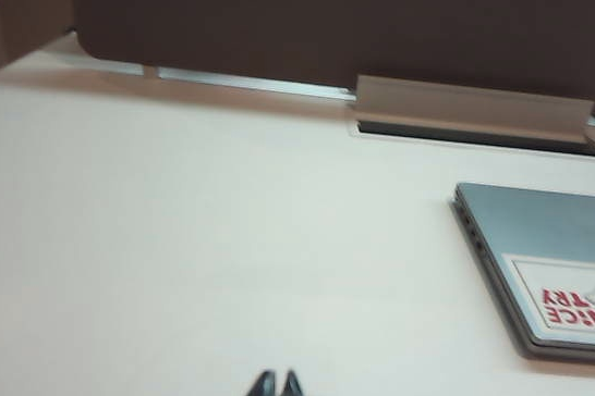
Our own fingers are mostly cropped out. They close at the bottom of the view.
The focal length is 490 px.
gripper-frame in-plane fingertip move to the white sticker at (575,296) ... 20 cm to the right / 18 cm down
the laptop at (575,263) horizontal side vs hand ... Right
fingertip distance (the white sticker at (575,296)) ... 35 cm
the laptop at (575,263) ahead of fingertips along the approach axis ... 28 cm
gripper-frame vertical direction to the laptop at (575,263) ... Down
